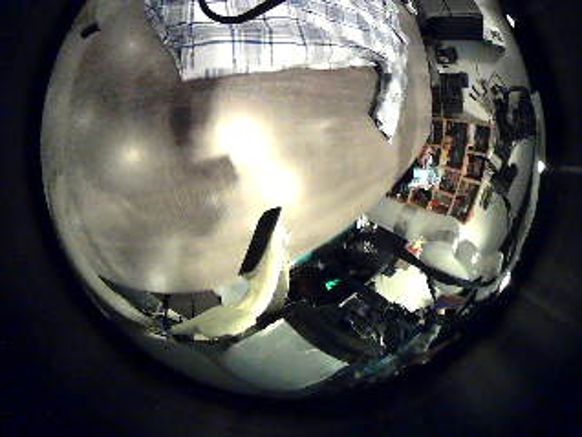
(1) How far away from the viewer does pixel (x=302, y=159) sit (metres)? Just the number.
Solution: 0.141
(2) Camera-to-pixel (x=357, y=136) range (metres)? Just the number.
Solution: 0.163
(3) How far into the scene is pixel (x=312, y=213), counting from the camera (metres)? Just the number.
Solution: 0.195
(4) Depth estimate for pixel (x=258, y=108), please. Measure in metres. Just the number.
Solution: 0.089
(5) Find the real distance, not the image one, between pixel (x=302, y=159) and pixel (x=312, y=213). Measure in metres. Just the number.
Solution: 0.079
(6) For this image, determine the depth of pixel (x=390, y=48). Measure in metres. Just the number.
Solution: 0.081
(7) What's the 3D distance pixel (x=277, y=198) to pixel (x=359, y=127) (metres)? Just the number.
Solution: 0.154
